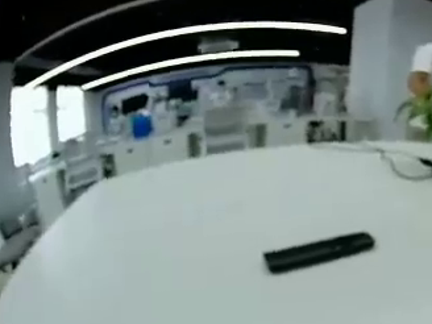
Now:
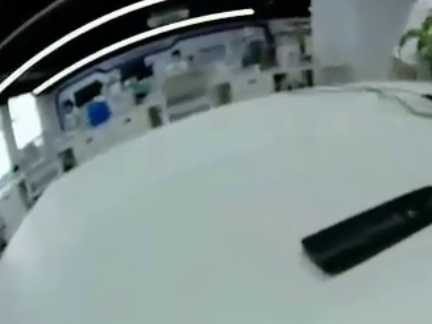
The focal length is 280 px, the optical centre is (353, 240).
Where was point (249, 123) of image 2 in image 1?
[266, 169]
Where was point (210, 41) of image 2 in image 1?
[254, 76]
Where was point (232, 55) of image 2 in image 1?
[273, 96]
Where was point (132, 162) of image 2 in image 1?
[170, 184]
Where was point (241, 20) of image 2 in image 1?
[286, 60]
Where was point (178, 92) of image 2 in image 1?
[217, 125]
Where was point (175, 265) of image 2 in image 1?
[190, 256]
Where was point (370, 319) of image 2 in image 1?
[285, 298]
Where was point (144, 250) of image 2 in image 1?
[172, 245]
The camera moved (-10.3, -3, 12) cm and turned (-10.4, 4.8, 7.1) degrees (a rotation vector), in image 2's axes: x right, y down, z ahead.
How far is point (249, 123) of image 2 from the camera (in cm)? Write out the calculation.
In image 1: (266, 169)
Lens distortion: too large to triangulate
Estimated depth ≈ 56.3 cm
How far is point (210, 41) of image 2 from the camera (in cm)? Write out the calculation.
In image 1: (254, 76)
Lens distortion: too large to triangulate
Estimated depth ≈ 282.4 cm
